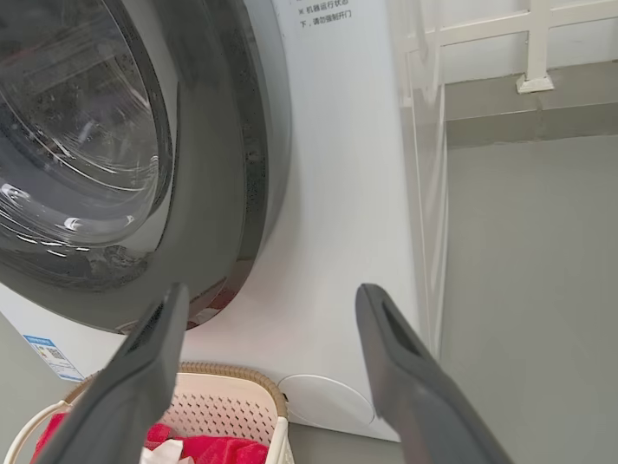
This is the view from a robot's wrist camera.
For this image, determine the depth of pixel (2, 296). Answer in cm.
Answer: 53.1 cm.
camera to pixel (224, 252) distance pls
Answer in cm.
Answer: 30.2 cm.
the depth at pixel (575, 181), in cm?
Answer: 84.7 cm.
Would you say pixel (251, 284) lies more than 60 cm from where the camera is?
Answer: No.
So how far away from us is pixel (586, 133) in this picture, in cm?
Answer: 95.9 cm.
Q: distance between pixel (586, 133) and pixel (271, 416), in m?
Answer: 0.890 m.
